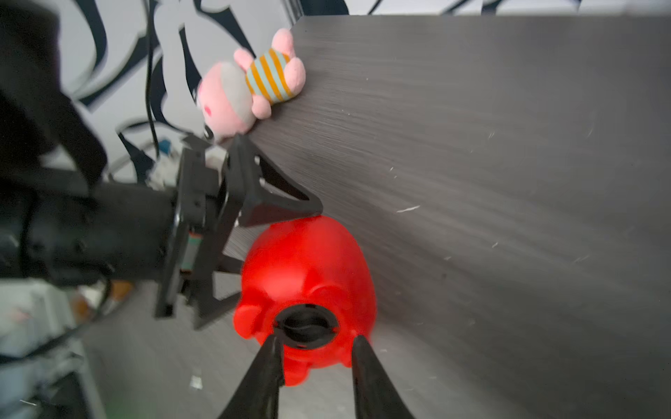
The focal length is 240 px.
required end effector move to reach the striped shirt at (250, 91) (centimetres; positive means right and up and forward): [-12.6, 7.9, 35.1]
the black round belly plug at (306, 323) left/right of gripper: left
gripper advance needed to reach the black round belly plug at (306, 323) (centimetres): 3.6
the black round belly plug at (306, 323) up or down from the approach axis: down
